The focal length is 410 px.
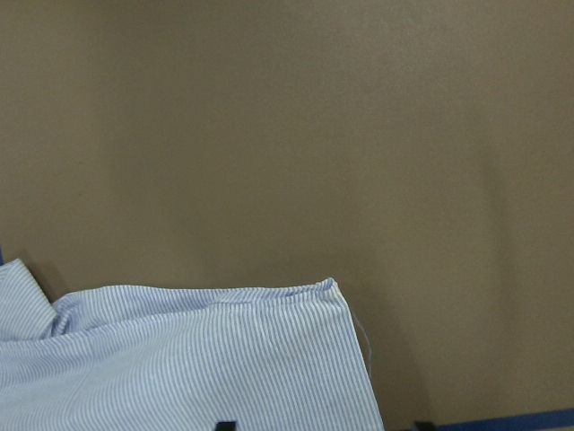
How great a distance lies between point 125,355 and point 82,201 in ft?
0.321

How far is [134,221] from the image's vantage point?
0.254m

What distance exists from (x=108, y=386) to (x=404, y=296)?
17.5 centimetres

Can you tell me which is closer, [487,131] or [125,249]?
[487,131]

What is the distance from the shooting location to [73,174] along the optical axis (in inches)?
10.26

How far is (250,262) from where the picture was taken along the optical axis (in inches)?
9.53

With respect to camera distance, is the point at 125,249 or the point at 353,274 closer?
the point at 353,274

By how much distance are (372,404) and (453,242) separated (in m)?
0.095

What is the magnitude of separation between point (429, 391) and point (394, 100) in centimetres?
16.0

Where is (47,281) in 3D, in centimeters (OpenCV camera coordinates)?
(-15.4, 4.3, 26.5)

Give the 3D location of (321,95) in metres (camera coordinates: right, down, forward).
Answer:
(0.019, -0.067, 0.234)

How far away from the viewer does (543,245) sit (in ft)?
0.714

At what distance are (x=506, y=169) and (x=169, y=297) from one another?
7.96 inches

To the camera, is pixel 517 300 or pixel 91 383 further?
pixel 91 383

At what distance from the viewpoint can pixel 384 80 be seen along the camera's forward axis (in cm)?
22.8

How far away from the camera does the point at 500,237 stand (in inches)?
8.70

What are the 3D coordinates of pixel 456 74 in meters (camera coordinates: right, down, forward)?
(0.091, -0.075, 0.223)

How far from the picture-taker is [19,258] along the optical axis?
0.268 metres

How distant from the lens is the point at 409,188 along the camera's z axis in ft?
0.745

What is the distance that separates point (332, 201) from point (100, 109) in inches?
6.09

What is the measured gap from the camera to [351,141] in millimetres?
232
